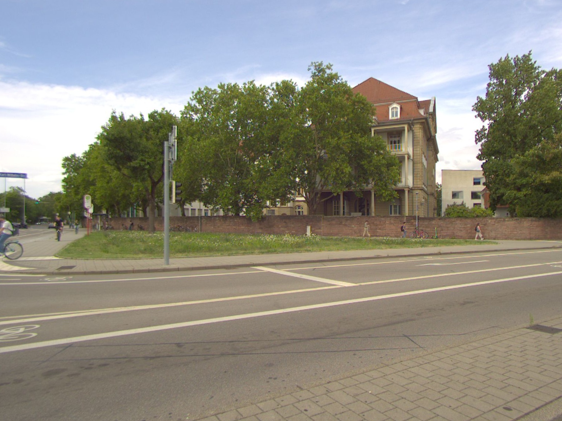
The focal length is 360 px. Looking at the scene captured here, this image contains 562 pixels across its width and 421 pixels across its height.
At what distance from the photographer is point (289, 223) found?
4390cm

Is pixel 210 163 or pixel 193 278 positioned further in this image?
pixel 210 163

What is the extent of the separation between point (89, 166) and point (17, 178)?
173 feet

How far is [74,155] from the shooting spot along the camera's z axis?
65.9 metres

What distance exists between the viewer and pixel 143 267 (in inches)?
516

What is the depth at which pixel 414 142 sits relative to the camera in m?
49.7

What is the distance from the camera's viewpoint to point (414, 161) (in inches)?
1960

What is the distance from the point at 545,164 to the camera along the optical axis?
125 feet

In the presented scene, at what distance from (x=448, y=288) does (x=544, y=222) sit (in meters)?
38.6

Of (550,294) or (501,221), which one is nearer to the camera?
(550,294)

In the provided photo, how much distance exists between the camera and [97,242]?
2009 centimetres

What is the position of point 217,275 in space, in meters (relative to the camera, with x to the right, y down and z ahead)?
(-1.98, 1.96, 11.34)

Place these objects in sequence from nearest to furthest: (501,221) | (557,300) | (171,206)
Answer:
(557,300) < (501,221) < (171,206)

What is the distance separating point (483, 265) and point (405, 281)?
543cm

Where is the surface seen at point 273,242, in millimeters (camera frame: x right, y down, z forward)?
(-388, 1762, 21068)

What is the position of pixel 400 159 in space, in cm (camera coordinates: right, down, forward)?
(1680, -691, 5067)

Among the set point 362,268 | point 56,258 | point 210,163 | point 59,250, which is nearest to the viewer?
point 362,268

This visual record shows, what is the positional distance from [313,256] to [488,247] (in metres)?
13.9

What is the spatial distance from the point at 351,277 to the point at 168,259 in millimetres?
8014

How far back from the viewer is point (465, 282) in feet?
30.4

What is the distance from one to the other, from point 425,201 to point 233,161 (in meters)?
32.3

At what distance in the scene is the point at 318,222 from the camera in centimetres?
4216

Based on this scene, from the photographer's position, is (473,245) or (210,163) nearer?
(473,245)
